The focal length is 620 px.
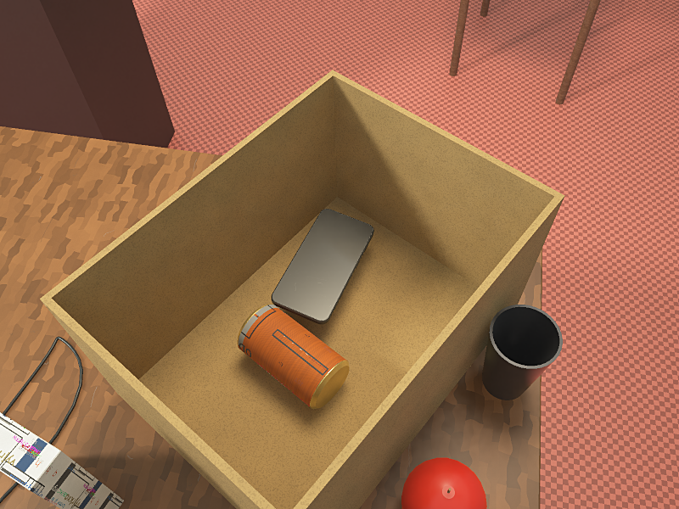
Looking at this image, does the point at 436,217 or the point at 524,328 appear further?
the point at 436,217

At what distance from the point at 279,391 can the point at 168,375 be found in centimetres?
13.6

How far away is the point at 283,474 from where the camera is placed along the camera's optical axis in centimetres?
67.2

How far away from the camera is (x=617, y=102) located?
83.20 inches

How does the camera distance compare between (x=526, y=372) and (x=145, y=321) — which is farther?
(x=145, y=321)

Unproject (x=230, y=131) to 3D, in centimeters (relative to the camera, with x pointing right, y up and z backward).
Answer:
(-36.4, 41.0, -206.8)

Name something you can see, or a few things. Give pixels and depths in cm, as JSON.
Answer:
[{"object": "can", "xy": [293, 355], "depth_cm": 68.1}, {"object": "phone", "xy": [322, 266], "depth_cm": 76.7}, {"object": "cup", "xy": [521, 345], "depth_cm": 70.9}]

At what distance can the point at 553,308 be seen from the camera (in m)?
1.664

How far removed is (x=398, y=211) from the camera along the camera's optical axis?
2.659 ft

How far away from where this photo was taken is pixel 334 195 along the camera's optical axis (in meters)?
0.884

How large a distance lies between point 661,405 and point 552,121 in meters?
0.987

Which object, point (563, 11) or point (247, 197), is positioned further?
point (563, 11)

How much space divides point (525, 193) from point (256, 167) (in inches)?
11.47

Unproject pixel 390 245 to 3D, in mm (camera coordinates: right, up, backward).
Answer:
(69, 12, -842)

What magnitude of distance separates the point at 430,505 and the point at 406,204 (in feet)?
1.188

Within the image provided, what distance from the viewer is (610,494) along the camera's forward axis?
4.564ft

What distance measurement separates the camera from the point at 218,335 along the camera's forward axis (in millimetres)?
769

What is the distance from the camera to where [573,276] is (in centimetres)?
171.9
